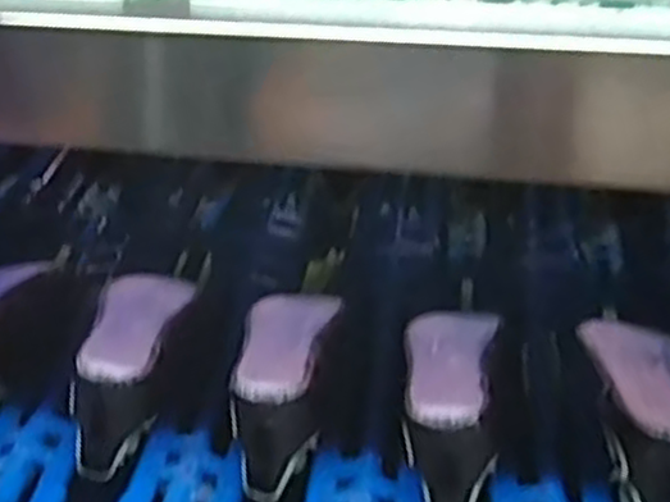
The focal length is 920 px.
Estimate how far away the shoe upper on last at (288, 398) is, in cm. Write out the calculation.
Endpoints: (302, 294), (252, 499)
True size ≈ 17.5 cm
Size in the image = √((302 − 252)² + (499 − 294)²) = 211 px
Distance from the camera = focal length × true size ÷ size in the image = 920 × 17.5 ÷ 211 = 76.3 cm
